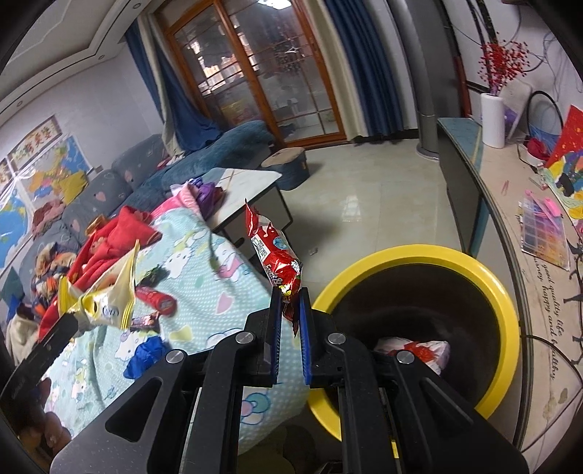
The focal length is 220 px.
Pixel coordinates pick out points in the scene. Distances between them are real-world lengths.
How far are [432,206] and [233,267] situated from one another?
1.115m

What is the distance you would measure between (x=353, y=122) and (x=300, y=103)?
688 millimetres

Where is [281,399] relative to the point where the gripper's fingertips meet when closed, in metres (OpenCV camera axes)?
(-0.009, 0.107, 0.033)

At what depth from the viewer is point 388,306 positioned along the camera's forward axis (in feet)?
1.053

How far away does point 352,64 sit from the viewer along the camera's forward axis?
4.128 feet

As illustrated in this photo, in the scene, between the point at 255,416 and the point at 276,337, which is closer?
the point at 276,337

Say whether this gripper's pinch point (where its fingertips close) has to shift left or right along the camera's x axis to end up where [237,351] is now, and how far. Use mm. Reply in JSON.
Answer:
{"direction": "left", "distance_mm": 19}

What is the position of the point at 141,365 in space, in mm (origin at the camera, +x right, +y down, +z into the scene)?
(-175, 149, 188)

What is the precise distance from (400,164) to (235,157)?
51.28 inches

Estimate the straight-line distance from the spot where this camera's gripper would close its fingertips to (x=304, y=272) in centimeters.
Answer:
88.8

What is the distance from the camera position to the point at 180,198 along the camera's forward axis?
0.732m

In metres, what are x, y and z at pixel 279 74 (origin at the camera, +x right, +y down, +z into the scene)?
(-0.109, -1.700, 1.846)

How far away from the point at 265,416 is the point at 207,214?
2.413ft

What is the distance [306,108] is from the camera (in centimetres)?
204.4

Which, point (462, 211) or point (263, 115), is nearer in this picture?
point (462, 211)

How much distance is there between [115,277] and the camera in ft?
0.403

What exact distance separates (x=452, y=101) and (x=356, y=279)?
5.254 ft

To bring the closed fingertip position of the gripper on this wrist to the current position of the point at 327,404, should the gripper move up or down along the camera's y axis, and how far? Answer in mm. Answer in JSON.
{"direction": "down", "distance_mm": 131}

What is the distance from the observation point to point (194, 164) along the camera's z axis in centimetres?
166.2

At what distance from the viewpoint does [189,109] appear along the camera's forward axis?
2104mm

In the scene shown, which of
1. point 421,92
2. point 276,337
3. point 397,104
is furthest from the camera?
point 397,104

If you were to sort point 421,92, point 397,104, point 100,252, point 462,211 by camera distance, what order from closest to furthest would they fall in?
point 100,252 < point 462,211 < point 421,92 < point 397,104

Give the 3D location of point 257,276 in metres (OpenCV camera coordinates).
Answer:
(-0.041, 0.047, 0.275)

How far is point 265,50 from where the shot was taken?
1673 millimetres

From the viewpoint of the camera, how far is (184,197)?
0.718 meters

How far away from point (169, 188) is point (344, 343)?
2257 mm
